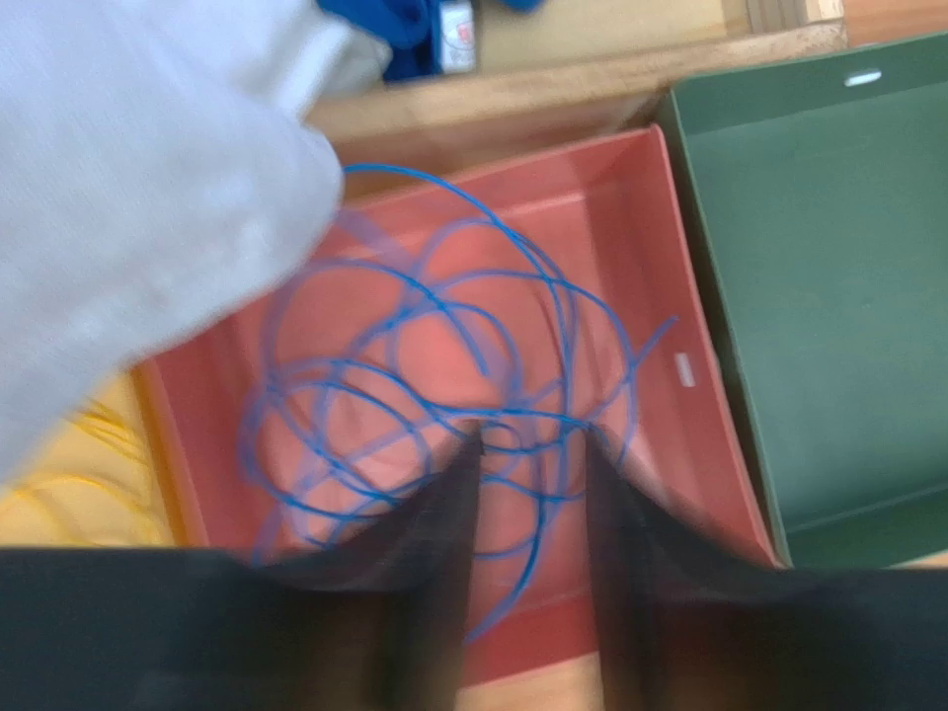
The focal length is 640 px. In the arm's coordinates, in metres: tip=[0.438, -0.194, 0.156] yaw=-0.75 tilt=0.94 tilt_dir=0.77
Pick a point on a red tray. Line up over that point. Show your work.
Red tray: at (592, 207)
Spot straight below the gripper: (512, 424)
Offset right in the picture ≈ 0.035 m
Offset up in the picture ≈ 0.098 m
Picture right, in the arm's axes = (cos(yaw), sin(yaw)) = (cos(-0.75), sin(-0.75)) = (0.732, -0.682)
Picture up, in the arm's axes = (-sin(yaw), cos(yaw)) = (0.682, 0.732)
Move = offset right × picture right + offset up × picture up = 0.035 × (0.732, -0.682) + 0.098 × (0.682, 0.732) = (0.092, 0.048) m
Goal = tip + move = (0.438, -0.194) + (0.092, 0.048) = (0.530, -0.146) m
Length of the move = √(0.092² + 0.048²) = 0.104 m
Lined up before moving (within 0.02 m)? 0.104 ≥ 0.02, so no
